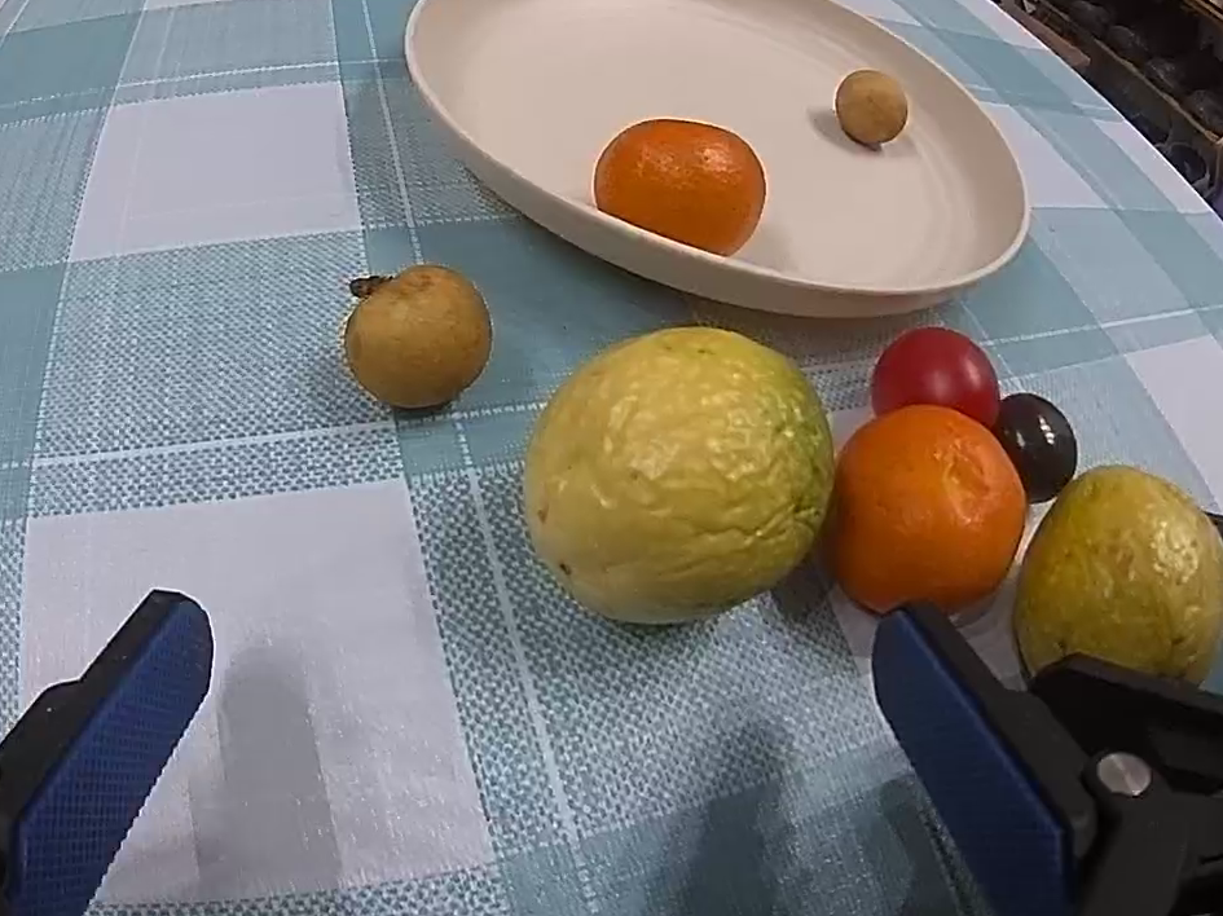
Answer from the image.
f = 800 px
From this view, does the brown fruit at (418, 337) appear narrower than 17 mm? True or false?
false
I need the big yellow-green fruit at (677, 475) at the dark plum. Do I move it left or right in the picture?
right
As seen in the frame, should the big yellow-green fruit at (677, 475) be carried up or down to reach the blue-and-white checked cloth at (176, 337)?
up
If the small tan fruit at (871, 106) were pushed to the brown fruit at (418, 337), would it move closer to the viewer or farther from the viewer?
closer
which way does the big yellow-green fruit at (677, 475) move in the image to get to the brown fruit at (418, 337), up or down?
up
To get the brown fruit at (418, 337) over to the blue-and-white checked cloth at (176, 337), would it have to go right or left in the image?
left
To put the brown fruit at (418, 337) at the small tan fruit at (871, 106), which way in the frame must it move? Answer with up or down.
up
